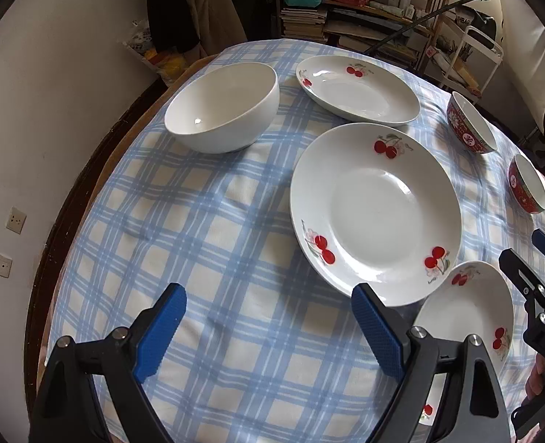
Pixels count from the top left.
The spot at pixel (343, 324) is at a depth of 183 mm.
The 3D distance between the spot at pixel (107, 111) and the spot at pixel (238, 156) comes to 968 mm.
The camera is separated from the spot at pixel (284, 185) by 225 mm.
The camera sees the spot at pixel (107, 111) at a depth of 734 mm.
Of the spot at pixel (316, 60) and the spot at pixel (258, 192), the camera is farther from the spot at pixel (316, 60).
